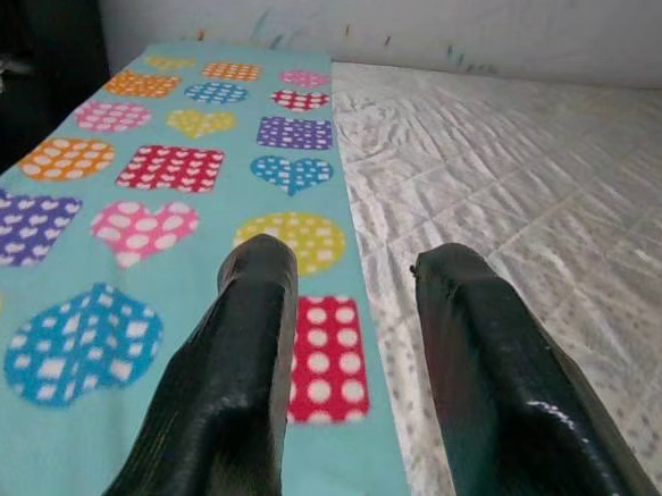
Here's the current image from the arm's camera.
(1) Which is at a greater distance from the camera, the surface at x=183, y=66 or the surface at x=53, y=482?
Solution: The surface at x=183, y=66
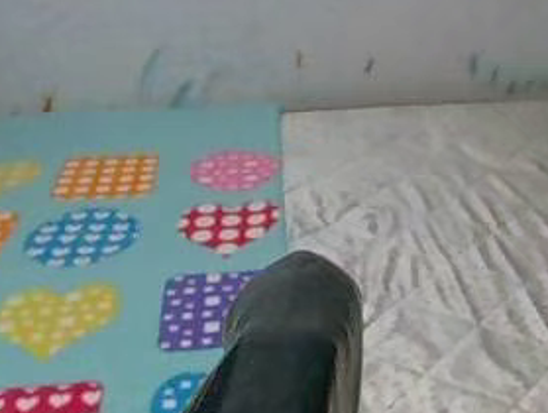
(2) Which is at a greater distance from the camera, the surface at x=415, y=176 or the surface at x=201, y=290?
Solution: The surface at x=415, y=176
